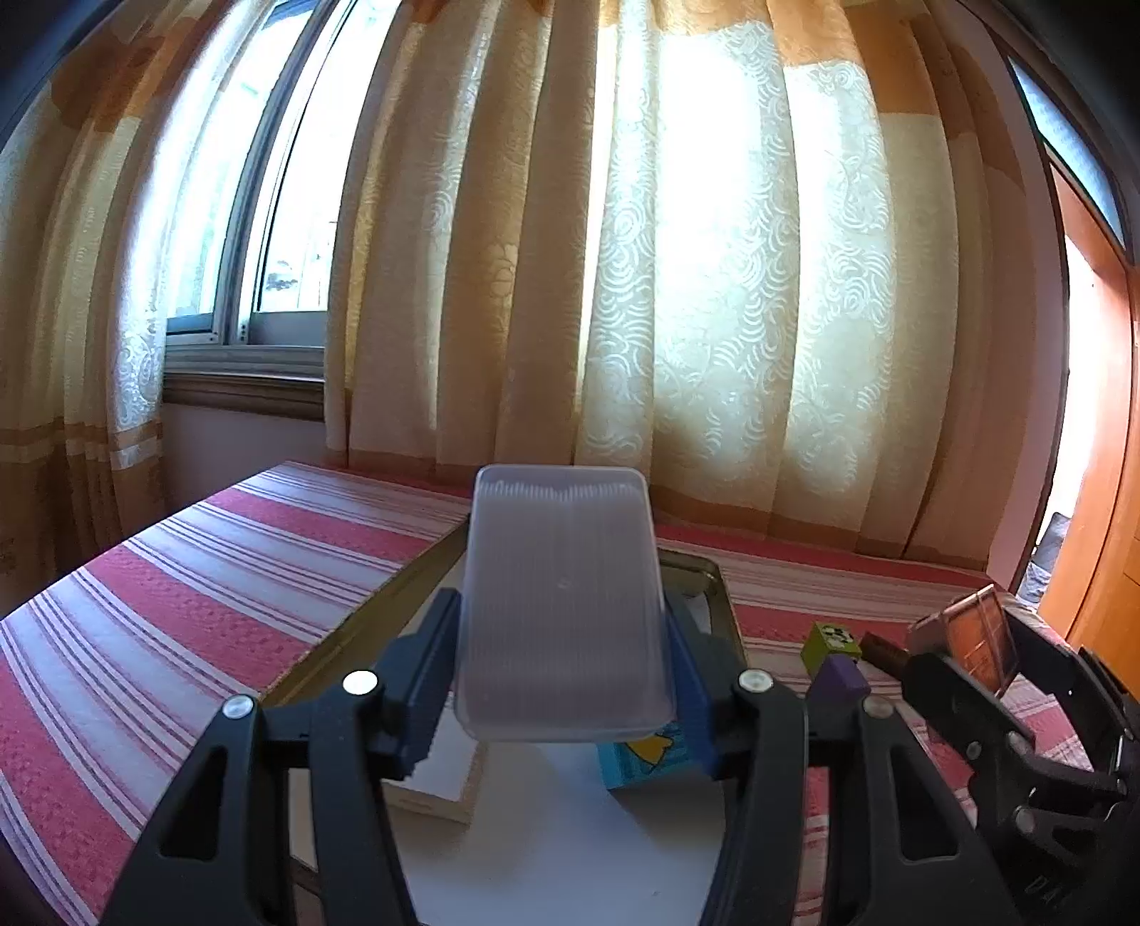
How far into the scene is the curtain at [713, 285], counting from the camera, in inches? 17.0 inches
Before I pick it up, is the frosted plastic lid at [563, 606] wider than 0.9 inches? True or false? True
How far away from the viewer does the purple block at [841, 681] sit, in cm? 20.2 centimeters
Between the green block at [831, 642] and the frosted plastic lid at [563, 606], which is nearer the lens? The frosted plastic lid
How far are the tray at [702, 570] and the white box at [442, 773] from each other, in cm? 23.8 centimeters
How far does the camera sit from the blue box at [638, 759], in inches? 5.8 inches
